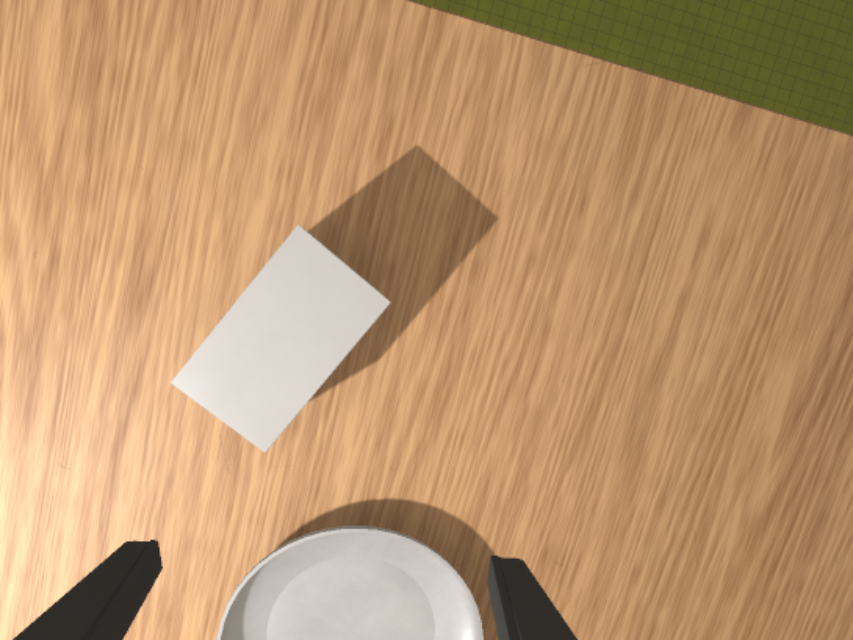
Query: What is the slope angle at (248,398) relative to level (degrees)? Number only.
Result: 0
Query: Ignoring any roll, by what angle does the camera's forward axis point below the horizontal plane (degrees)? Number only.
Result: 79
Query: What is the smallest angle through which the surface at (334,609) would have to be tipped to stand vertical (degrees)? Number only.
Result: 90
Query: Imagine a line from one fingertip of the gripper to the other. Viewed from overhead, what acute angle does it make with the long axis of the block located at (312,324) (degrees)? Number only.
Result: 52
